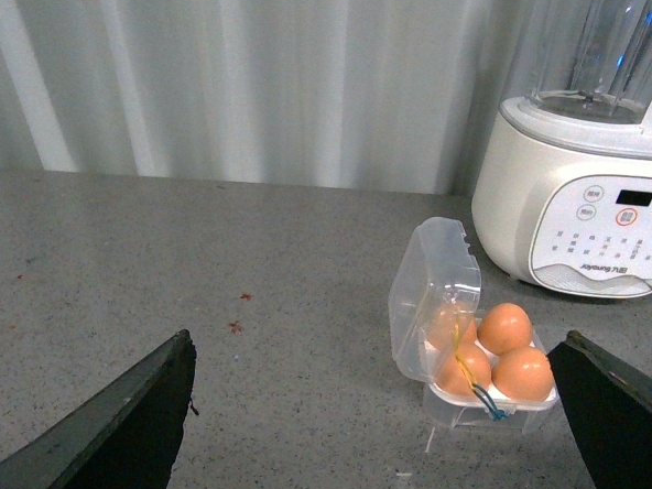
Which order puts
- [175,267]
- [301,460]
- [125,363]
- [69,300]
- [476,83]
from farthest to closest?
[476,83]
[175,267]
[69,300]
[125,363]
[301,460]

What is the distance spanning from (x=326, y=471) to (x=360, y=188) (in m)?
0.486

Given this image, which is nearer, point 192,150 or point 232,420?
point 232,420

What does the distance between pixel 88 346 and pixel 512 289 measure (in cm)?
43.2

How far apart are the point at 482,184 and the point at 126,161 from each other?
1.773ft

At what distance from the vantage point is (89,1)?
1.934ft

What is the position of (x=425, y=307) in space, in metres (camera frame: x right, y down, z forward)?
(0.063, 0.040, 0.276)

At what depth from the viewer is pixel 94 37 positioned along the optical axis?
0.613 metres

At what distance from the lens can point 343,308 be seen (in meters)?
0.443

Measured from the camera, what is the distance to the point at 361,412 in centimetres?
33.6

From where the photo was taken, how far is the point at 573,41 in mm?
476

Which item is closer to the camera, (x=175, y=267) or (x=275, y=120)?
(x=175, y=267)

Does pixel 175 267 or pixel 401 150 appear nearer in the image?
pixel 175 267

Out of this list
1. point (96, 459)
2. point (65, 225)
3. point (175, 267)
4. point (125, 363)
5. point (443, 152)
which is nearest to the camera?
point (96, 459)

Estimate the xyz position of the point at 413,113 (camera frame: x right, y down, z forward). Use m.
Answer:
(0.129, -0.192, 0.650)

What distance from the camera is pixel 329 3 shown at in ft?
1.905

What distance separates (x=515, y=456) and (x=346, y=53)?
52.7 cm

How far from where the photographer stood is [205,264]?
1.637 feet

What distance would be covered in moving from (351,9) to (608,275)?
0.449m

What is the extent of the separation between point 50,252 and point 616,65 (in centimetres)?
64.8

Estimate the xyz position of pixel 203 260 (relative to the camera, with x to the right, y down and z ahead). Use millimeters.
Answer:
(-141, 19, 508)

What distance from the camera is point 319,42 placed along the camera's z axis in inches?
23.84

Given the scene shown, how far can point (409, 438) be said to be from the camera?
1.046ft
